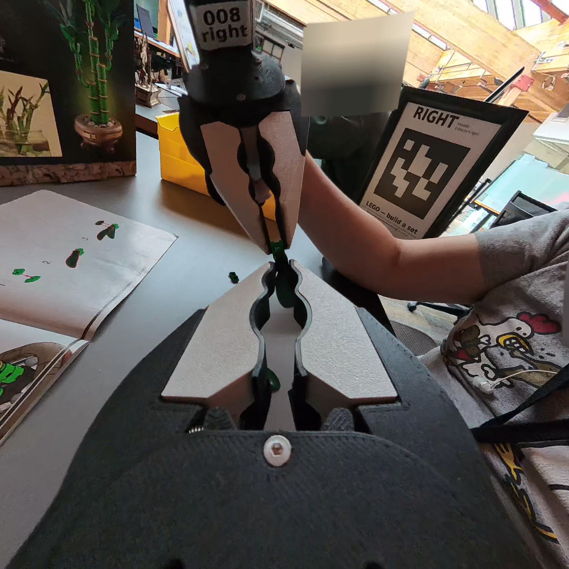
Operator: Guess how far the surface at (515, 181) is from the lens.
Robot: 440 cm
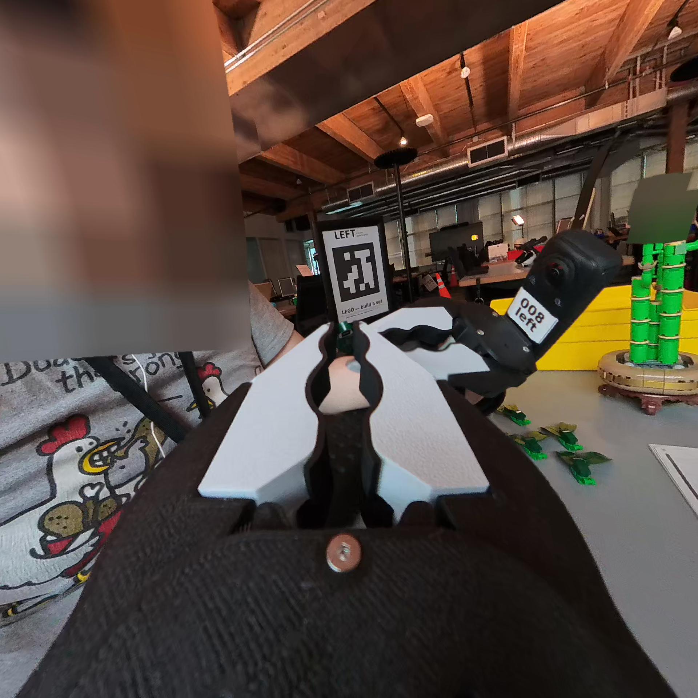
Operator: Guess how far the surface at (563, 44) is from the lens.
Robot: 400 cm
